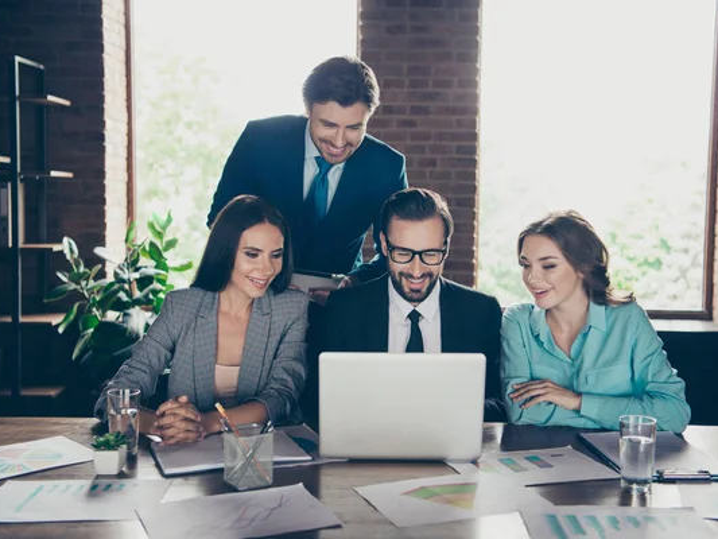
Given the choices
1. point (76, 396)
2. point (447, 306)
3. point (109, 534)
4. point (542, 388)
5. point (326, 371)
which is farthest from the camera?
point (76, 396)

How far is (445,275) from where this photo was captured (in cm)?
435

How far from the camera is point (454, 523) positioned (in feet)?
4.72

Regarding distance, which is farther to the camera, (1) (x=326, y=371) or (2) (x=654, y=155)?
(2) (x=654, y=155)

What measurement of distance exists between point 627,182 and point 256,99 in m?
2.16

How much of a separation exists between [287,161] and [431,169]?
1608mm

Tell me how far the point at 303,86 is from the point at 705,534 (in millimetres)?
1837

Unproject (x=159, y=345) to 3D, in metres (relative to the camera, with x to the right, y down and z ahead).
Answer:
(-0.59, 0.22, 2.37)

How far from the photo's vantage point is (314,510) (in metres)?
1.49

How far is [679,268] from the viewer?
4.49 metres

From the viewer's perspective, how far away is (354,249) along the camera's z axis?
296 cm

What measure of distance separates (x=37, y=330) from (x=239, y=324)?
2.16 m

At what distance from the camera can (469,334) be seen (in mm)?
2448

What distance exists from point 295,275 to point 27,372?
7.28 ft

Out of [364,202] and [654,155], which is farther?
[654,155]

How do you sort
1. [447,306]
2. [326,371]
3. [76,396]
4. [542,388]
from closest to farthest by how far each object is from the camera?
[326,371], [542,388], [447,306], [76,396]

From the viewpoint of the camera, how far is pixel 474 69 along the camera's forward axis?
4244 millimetres

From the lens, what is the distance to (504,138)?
454 cm

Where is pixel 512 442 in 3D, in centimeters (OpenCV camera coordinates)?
(37, 41, 191)

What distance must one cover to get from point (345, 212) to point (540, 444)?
47.8 inches

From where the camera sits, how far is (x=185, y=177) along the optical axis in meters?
4.61

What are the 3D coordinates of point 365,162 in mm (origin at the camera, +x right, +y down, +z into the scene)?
(24, -378, 2832)

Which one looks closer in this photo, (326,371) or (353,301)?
(326,371)
